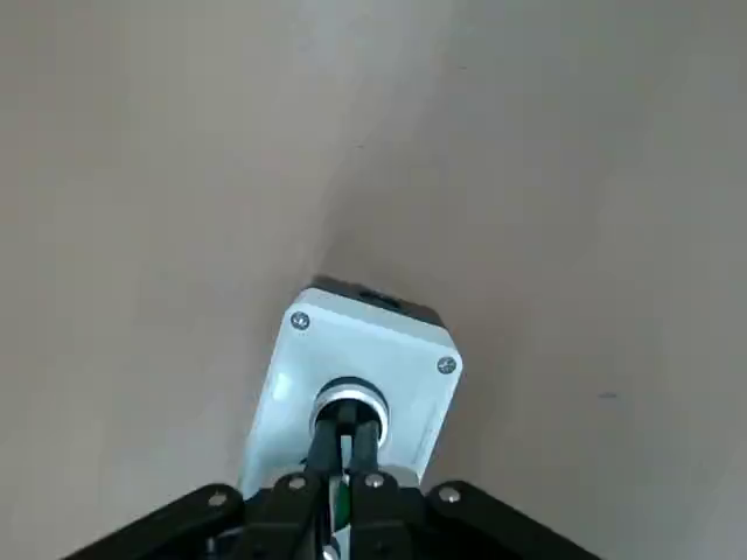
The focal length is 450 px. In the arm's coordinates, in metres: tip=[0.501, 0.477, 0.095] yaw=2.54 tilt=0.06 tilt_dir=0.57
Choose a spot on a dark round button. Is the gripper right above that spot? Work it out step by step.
Dark round button: pixel (348, 405)
Spot straight below the gripper: (362, 358)
Error right in the picture ~ -0.001 m
Error up in the picture ~ 0.010 m (as if seen from straight overhead; perspective puts the point's pixel below the landing spot)
Picture right, in the arm's axes = (cos(yaw), sin(yaw)) = (cos(2.54), sin(2.54)) = (-0.824, 0.566)
Picture up, in the arm's axes = (-sin(yaw), cos(yaw)) = (-0.566, -0.824)
Move = error right * picture right + error up * picture up = -0.001 * (-0.824, 0.566) + 0.010 * (-0.566, -0.824) = (-0.005, -0.009) m
Target = tip + move = (0.501, 0.477) + (-0.005, -0.009) = (0.496, 0.468) m
Distance to move = sqrt((-0.005)**2 + (-0.009)**2) = 0.010 m
Lined up (within 0.02 m)? 0.010 < 0.02, so yes
